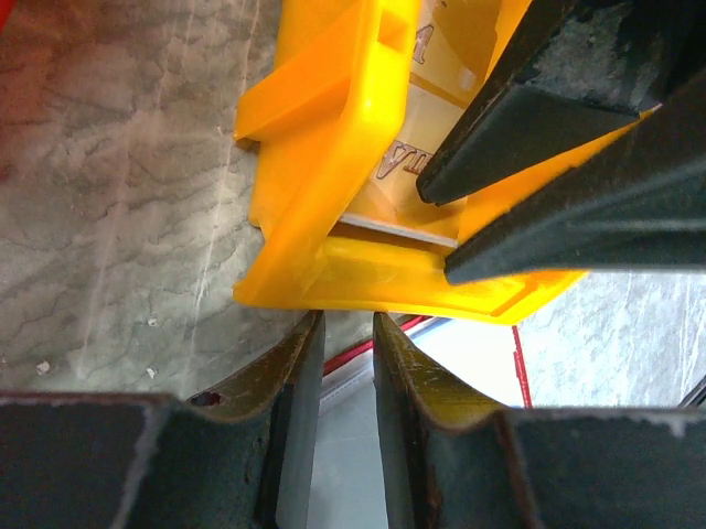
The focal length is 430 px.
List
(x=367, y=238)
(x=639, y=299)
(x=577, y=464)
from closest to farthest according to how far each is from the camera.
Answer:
(x=577, y=464), (x=367, y=238), (x=639, y=299)

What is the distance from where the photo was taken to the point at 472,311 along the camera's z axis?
0.15m

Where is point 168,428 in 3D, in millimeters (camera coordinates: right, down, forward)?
(-16, 14, 38)

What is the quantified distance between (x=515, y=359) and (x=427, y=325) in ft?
0.20

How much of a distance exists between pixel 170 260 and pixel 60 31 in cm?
6.7

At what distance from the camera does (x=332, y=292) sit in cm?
11.5

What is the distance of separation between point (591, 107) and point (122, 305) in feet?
0.47

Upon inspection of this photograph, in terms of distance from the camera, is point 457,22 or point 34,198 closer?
point 34,198

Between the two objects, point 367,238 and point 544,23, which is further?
point 367,238

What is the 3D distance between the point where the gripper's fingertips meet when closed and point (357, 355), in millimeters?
26

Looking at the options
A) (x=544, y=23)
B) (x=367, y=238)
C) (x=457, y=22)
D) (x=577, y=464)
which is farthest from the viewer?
(x=457, y=22)

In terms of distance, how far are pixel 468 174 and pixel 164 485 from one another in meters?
0.12

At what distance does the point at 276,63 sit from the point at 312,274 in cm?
7.9

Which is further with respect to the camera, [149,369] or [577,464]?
[149,369]

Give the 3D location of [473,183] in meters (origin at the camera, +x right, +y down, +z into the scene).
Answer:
(0.039, -0.027, 0.140)

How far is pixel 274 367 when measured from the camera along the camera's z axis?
0.305ft

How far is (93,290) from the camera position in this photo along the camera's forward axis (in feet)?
0.39

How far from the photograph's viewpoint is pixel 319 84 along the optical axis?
86 mm

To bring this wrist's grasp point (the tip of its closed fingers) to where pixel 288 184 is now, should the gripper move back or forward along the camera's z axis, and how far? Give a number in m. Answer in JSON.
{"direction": "back", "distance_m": 0.040}

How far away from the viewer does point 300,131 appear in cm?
10.6

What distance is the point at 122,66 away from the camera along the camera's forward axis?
12.1cm

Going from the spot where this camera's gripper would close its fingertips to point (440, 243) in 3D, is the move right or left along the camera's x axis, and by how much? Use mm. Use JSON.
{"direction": "right", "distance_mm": 28}

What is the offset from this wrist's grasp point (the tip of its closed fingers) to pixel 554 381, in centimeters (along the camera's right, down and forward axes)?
(12.1, 5.1, 11.1)

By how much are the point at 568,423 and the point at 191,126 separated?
0.13 meters

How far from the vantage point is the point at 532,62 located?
0.334 ft

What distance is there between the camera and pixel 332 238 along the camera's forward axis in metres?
0.11

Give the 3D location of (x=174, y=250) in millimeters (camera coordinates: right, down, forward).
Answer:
(-54, -5, 132)
